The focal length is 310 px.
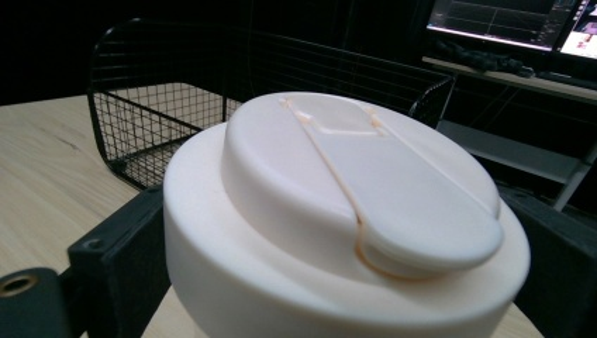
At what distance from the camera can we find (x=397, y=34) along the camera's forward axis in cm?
153.5

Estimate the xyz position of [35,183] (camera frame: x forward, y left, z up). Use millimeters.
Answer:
(323, 279, -16)

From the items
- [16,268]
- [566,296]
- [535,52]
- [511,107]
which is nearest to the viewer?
[566,296]

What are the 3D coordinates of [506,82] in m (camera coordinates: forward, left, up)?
(1.299, -0.890, 0.370)

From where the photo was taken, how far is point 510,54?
1565 mm

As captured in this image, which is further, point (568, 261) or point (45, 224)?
point (45, 224)

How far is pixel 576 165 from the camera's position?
1.630 metres

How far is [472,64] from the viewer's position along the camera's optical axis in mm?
1324

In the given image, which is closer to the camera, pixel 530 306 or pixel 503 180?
pixel 530 306

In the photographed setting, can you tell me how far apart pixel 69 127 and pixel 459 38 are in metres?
1.821

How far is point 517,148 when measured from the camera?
5.716 ft

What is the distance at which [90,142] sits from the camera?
419mm

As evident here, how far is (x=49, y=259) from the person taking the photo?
0.797 ft

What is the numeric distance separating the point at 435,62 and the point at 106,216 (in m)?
1.479

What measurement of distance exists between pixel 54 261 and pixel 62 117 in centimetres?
32.8

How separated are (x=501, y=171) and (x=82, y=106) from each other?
2338 millimetres

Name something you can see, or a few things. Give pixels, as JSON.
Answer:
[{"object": "lid", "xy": [352, 190]}]

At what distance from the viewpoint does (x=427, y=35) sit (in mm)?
1692
